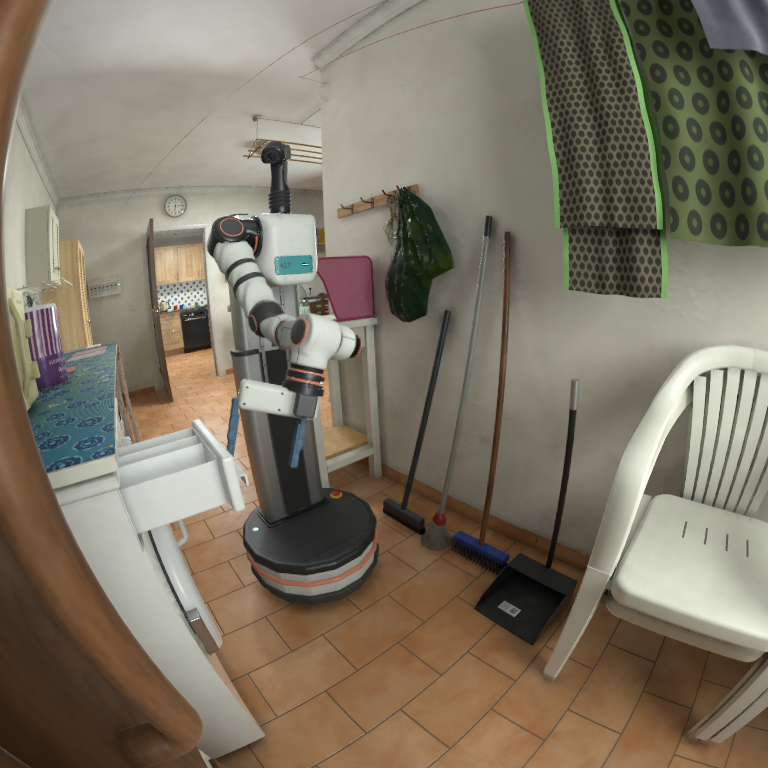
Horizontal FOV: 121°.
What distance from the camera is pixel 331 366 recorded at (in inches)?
81.29

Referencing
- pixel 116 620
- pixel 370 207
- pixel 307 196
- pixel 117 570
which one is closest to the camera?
pixel 116 620

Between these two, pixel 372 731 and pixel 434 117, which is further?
pixel 434 117

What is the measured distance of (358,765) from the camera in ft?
1.775

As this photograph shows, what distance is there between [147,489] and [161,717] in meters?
0.425

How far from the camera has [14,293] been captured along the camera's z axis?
0.473 metres

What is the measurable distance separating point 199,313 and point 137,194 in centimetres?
357.1

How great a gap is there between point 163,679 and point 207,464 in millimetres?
432

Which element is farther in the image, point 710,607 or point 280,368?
point 280,368

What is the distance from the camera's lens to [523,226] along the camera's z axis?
1.093m

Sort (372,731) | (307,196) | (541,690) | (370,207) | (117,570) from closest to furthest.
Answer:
1. (117,570)
2. (372,731)
3. (541,690)
4. (370,207)
5. (307,196)

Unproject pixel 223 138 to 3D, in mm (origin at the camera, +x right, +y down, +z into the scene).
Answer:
(-1452, -2221, 2552)

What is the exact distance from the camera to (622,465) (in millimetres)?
554

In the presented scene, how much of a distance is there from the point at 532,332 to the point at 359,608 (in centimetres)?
112.9

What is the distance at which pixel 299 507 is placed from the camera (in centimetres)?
127.7

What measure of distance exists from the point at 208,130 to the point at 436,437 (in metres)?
3.032

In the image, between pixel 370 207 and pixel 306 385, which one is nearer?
pixel 306 385

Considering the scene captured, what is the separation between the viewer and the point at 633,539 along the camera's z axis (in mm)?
643

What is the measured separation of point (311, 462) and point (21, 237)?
269.2 centimetres

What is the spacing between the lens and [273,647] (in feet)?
3.017

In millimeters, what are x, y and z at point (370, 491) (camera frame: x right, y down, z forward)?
(-71, 565, 1857)

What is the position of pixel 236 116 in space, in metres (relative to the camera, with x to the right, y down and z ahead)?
(-1.175, -2.131, 2.188)

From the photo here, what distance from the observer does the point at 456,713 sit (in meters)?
0.683
